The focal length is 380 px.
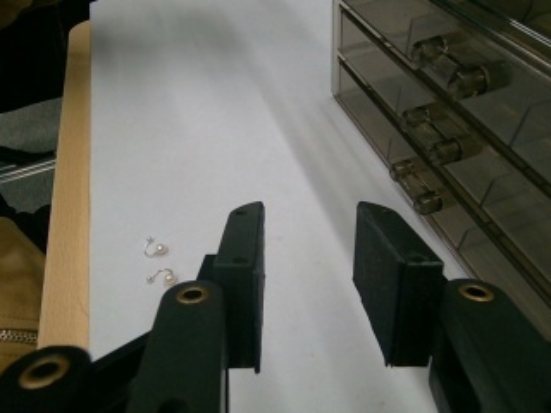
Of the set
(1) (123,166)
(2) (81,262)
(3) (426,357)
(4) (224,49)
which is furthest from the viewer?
(4) (224,49)

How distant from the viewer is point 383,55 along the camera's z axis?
0.200 m

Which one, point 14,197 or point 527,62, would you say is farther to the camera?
point 14,197

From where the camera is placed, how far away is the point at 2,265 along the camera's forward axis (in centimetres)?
23.9

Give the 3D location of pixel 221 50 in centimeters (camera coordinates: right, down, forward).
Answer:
(-5.1, -14.5, 34.8)

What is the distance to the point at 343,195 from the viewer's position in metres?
0.224

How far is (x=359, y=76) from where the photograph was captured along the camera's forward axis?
23.2cm

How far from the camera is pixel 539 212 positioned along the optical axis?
0.426 feet

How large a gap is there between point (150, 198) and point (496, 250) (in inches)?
7.60

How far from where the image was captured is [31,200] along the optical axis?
4.017 ft

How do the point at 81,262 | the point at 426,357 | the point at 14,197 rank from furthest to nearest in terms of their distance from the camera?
the point at 14,197 → the point at 81,262 → the point at 426,357

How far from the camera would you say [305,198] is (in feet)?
0.739

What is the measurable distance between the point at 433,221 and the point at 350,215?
4.4 cm

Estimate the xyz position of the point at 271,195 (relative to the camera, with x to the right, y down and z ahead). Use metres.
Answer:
(-0.003, -0.007, 0.230)

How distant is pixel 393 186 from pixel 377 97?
0.053 meters

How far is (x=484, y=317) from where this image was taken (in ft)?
0.199

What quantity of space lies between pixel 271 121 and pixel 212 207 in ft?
0.280

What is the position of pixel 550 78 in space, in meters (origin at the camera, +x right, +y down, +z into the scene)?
(0.084, -0.039, 0.113)

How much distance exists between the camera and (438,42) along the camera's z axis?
0.503 ft

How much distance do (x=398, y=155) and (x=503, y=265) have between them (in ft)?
0.275

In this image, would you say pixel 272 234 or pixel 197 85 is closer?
pixel 272 234

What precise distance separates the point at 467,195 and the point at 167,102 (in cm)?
23.6

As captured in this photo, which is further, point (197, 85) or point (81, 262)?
point (197, 85)
